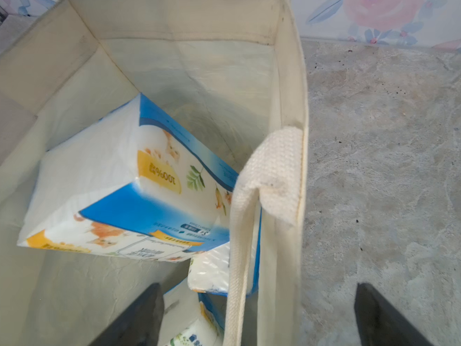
How close are the fingertips to the cream looped handle at column 268, row 179, distance-wise, in cm? Just the number.
Answer:
4.4
Before grasping the bag at column 208, row 51, what lateral and vertical alignment move is needed, in cm? Just the number. Use signs: + is right and down.
Answer:
(-4.2, -7.9)
How far away along the pointing direction is the bag at column 208, row 51 from the gripper fingertips, in cm? Just the number.
Answer:
12.0
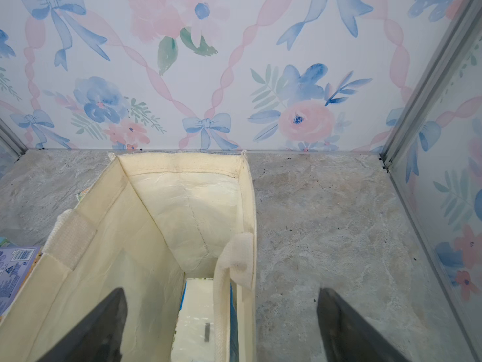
How close are the fingertips to the canvas bag at column 149, row 228, distance-wise, in cm? Just the number.
Answer:
24.9
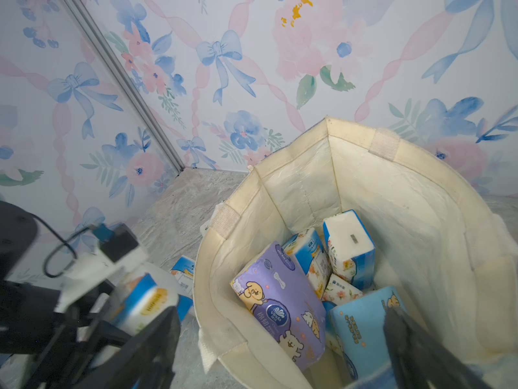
How close are the fingertips to the bag at column 448, row 252, distance-wise, in cm? Just the number.
Answer:
22.7
